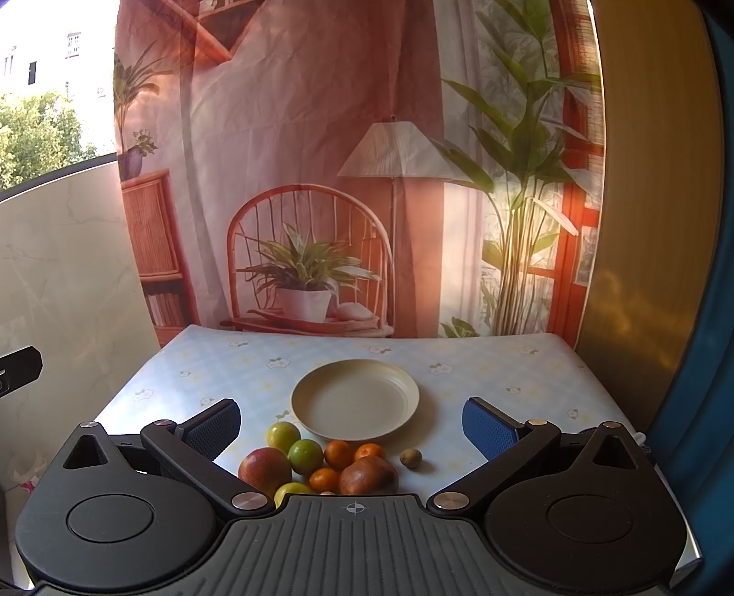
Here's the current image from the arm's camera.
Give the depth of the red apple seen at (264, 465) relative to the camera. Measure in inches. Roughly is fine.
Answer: 14 inches
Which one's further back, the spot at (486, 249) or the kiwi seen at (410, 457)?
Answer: The spot at (486, 249)
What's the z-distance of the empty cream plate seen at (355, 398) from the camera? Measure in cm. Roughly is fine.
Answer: 54 centimetres
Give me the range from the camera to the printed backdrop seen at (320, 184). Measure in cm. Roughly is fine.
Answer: 69 centimetres
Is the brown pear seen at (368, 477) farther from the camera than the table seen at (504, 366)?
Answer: No
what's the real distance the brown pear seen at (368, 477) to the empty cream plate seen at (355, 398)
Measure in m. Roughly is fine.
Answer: 0.20 metres
